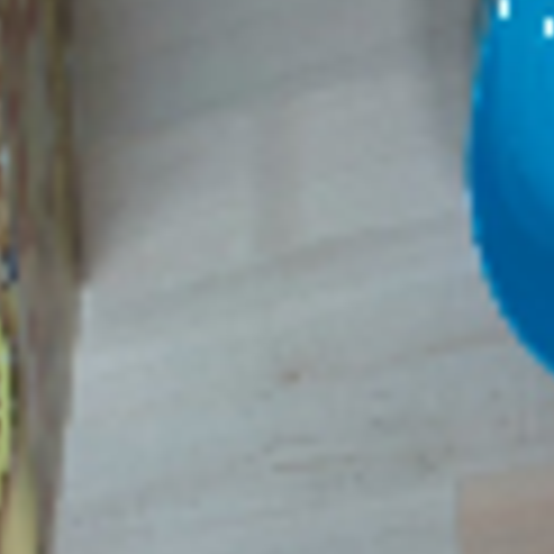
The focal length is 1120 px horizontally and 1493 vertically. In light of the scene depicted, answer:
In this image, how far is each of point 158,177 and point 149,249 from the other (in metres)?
0.019

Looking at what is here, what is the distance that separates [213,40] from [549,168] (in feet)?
0.356

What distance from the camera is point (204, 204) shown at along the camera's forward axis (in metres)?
0.355

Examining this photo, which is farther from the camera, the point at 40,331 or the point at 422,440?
the point at 422,440

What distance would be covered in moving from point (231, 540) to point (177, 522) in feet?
0.066

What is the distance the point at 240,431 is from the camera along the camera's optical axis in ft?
1.252

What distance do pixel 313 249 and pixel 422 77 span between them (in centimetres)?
5.2

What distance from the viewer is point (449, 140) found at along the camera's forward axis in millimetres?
353

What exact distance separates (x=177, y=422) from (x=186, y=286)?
0.127 ft

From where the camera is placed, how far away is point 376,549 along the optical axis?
0.400 m

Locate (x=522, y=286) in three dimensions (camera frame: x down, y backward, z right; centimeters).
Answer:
(0.2, -34.0, 7.3)

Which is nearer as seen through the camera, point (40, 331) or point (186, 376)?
point (40, 331)

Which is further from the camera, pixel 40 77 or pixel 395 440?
pixel 395 440

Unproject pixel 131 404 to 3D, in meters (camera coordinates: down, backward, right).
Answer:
(0.032, -0.376, -0.049)

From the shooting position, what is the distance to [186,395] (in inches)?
14.80

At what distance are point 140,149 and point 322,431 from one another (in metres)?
0.097

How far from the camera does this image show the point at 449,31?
342 mm

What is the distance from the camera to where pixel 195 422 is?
1.245 feet

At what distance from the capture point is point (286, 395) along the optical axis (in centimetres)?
37.8

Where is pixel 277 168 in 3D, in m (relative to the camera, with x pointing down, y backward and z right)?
(-0.025, -0.352, 0.000)

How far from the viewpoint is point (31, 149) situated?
255mm
